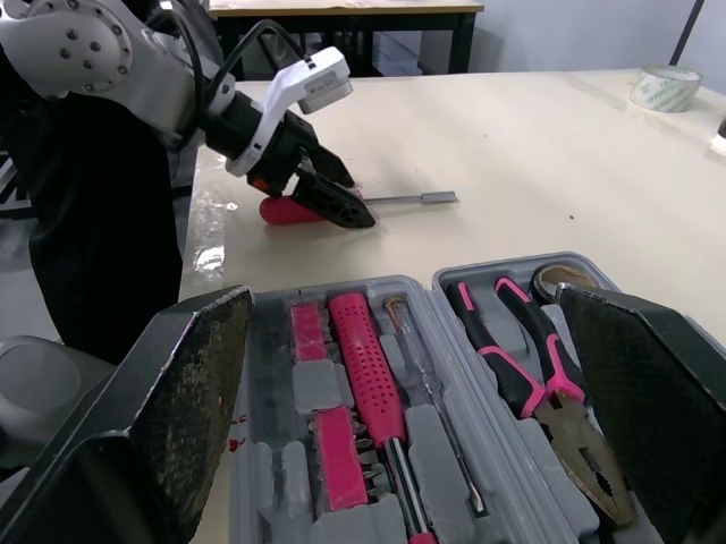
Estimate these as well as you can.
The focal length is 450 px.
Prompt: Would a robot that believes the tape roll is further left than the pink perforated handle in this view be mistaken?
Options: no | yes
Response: yes

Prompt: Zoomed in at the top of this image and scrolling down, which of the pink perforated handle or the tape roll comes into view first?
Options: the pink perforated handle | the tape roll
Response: the tape roll

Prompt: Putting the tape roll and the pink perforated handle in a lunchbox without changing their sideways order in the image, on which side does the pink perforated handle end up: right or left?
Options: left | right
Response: left

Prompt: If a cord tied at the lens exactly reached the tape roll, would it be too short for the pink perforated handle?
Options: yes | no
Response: no

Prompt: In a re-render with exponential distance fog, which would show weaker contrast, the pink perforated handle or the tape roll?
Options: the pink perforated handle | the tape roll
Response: the tape roll

